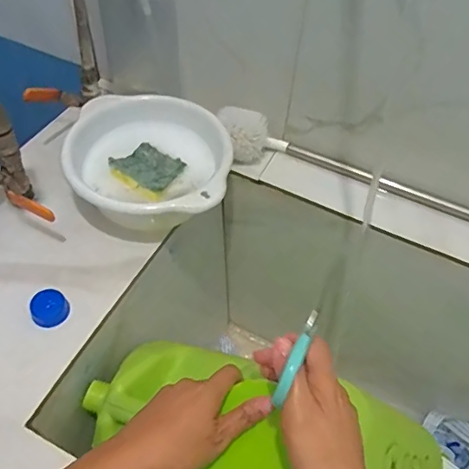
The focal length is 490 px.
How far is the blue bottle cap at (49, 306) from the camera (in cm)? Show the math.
Edges: (29, 308), (70, 308)
Real span ≈ 4.6 cm
Span in pixels = 70 − 29 = 41 px
Depth = focal length × real span ÷ span in pixels = 490 × 4.6 ÷ 41 = 55.0 cm
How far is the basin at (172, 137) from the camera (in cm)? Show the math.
Edges: (61, 160), (232, 160)
Real span ≈ 22.2 cm
Span in pixels = 232 − 61 = 171 px
Depth = focal length × real span ÷ span in pixels = 490 × 22.2 ÷ 171 = 63.6 cm
